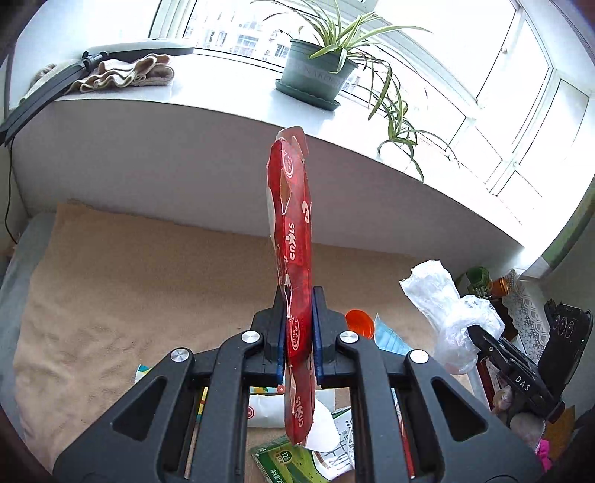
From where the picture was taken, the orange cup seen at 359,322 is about 0.269 meters away.
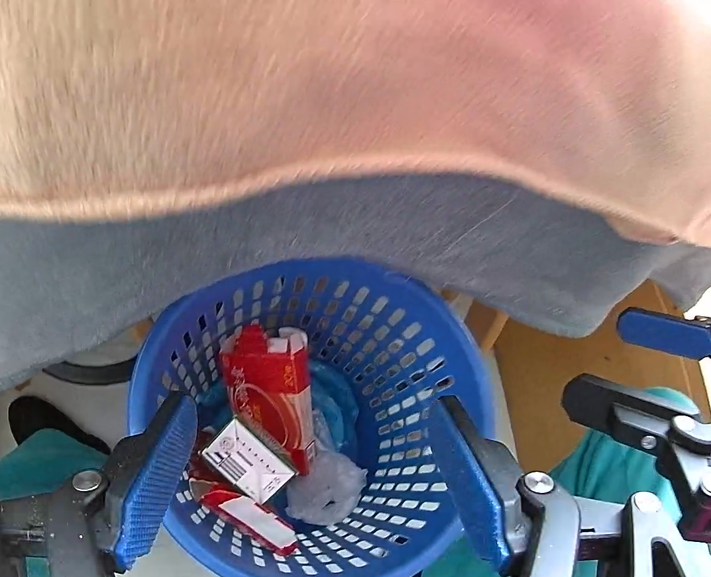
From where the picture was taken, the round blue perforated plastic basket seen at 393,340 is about 0.343 meters away.
